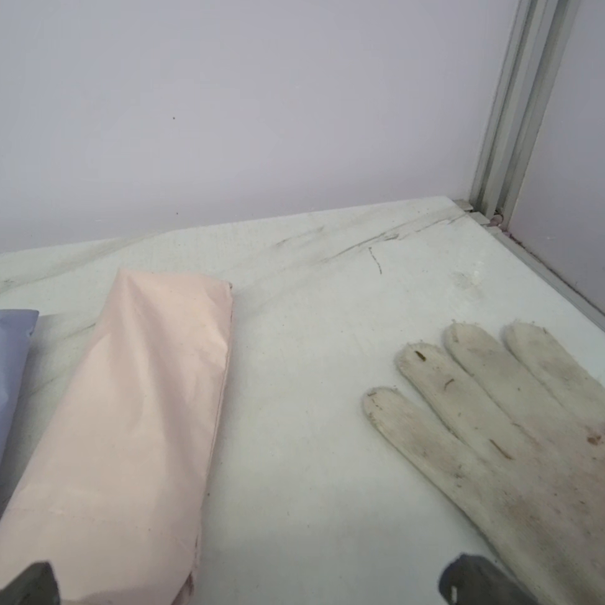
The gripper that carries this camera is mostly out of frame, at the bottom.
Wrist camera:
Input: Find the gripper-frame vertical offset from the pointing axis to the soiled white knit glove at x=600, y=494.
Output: Down 4.3 centimeters
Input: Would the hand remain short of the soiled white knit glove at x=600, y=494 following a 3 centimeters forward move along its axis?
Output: Yes
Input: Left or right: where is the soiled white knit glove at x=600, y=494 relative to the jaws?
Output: right
